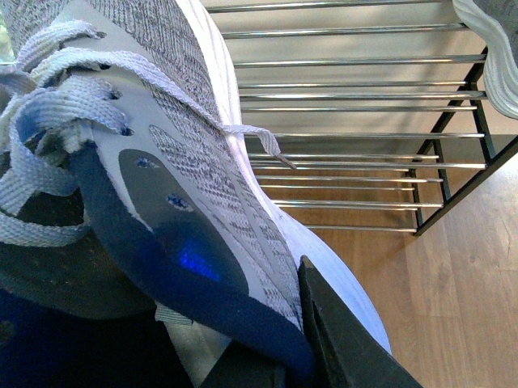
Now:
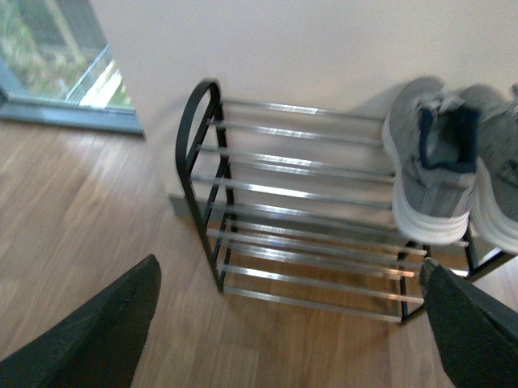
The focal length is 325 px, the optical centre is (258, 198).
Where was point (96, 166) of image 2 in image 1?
hidden
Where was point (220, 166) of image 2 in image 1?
hidden
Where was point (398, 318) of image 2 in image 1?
[413, 229]
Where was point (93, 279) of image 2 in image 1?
hidden
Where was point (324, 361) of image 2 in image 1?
hidden
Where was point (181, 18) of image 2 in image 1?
out of view
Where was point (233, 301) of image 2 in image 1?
hidden
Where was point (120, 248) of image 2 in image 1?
hidden
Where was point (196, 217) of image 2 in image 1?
hidden
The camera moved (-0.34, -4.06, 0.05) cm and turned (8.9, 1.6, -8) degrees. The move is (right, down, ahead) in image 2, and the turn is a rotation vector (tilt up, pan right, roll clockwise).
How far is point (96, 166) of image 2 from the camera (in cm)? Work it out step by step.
Match in image 1: hidden, so can't triangulate
Estimated depth ≈ 111.1 cm
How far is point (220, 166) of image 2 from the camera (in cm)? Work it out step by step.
Match in image 1: hidden, so can't triangulate
Estimated depth ≈ 63.0 cm
